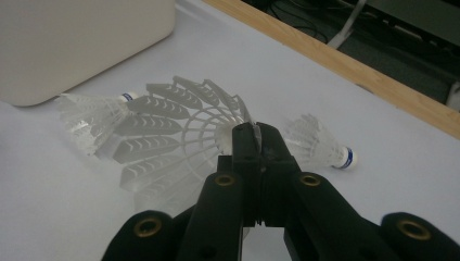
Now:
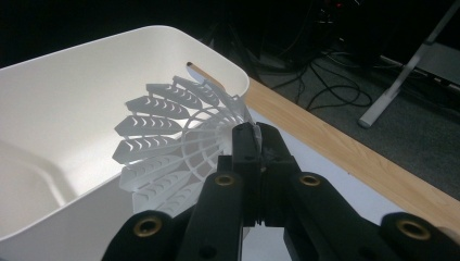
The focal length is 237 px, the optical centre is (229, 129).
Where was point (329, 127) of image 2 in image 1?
[271, 18]
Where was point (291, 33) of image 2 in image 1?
out of view
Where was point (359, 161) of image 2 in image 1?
[296, 42]
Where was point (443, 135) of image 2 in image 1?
[386, 69]
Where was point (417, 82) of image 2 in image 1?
[367, 23]
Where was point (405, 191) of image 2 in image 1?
[332, 62]
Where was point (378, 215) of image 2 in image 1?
[305, 71]
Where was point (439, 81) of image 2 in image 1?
[387, 22]
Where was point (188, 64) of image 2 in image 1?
out of view
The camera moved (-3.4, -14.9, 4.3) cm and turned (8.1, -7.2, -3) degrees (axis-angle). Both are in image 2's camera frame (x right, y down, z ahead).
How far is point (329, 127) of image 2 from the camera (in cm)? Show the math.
Same point in image 1: (271, 18)
Lens distortion: small
With the camera's turn undone = (271, 18) rotated by (-8.1, 7.2, 3) degrees = (304, 57)
Parallax in y = 57 − 127 = -70 px
Pixels from centre = 57 − 129 = -72 px
Depth = (focal length × move down − pixels from centre × move ahead) ÷ parallax = (237 × (-14.9) − (-72) × 4.3) ÷ (-70) = (-3531.3 − (-309.6)) ÷ (-70) = -3221.7 ÷ (-70) = 46.0 cm
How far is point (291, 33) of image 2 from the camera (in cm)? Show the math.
Same point in image 1: out of view, so can't triangulate
Depth ≈ 137.3 cm
